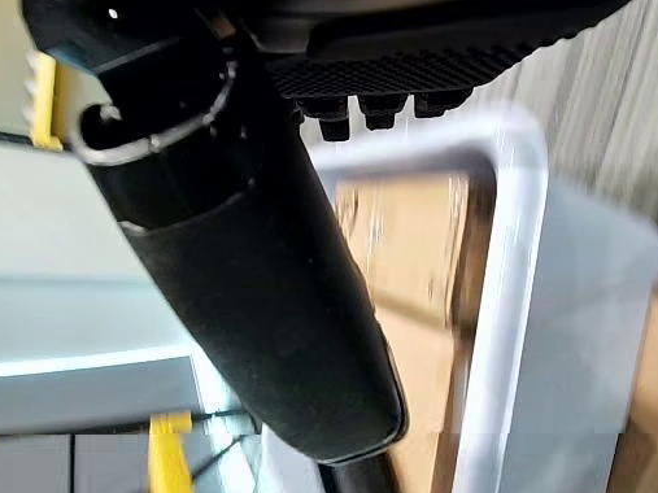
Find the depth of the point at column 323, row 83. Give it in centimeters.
7.0
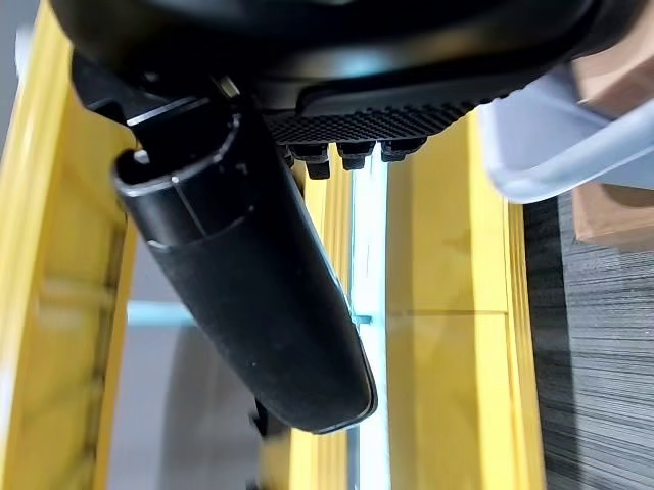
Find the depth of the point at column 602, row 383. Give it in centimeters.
61.7
